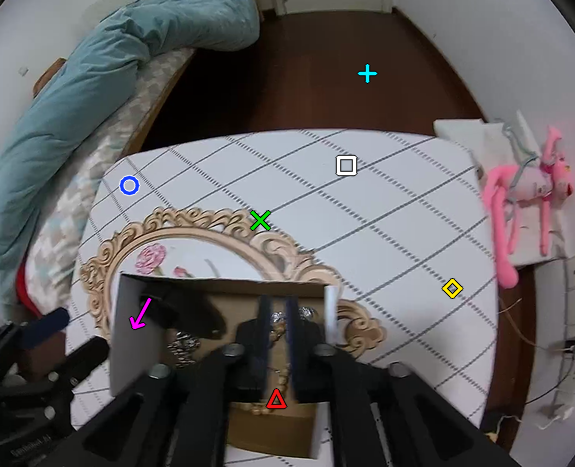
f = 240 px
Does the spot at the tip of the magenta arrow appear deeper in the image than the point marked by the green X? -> no
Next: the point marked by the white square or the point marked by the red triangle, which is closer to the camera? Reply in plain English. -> Of the point marked by the white square and the point marked by the red triangle, the shallower in depth is the point marked by the red triangle.
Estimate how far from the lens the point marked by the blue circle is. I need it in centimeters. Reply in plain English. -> Along the camera's viewing axis, the point marked by the blue circle is 30.3 cm out.
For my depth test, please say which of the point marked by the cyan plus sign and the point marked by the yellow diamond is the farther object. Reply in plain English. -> When the point marked by the cyan plus sign and the point marked by the yellow diamond are compared by camera distance, the farther is the point marked by the cyan plus sign.
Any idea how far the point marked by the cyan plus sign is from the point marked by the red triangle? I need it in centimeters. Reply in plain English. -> From the point marked by the cyan plus sign to the point marked by the red triangle it is 122.9 cm.
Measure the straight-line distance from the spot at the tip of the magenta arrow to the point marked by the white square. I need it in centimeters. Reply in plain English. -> Going straight from the spot at the tip of the magenta arrow to the point marked by the white square covers 26.7 cm.
